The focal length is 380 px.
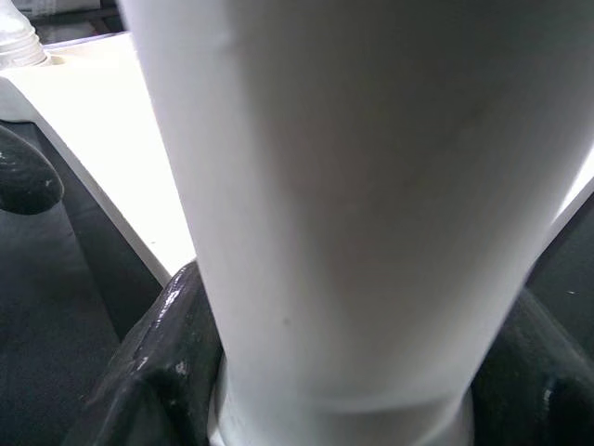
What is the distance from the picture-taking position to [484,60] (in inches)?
1.61

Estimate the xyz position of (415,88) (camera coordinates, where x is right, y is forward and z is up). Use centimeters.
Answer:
(1.3, 4.2, 1.4)

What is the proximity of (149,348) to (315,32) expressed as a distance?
51mm

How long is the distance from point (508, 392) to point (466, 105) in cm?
4.5

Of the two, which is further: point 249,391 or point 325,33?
point 249,391

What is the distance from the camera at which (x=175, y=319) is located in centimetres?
6.3

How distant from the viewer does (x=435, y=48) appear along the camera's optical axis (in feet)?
0.132

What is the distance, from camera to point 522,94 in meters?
0.043

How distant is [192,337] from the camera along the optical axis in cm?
6.1

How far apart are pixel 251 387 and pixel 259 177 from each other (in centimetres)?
3.4

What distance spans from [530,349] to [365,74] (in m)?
0.049

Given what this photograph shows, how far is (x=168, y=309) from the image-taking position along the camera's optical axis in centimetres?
6.5

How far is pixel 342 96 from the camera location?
4.3 cm

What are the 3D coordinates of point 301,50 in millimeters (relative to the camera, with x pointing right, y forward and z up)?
(0, 42, 18)

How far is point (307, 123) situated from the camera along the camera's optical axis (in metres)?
0.045
